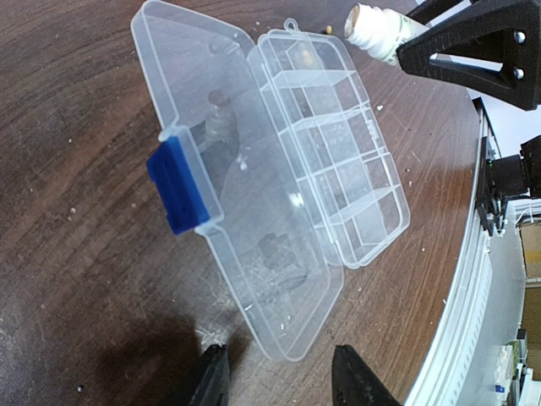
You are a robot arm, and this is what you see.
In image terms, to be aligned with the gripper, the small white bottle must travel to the left.
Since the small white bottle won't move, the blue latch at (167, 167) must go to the right in the image to meet it.
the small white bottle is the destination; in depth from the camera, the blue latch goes farther
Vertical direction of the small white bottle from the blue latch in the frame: up
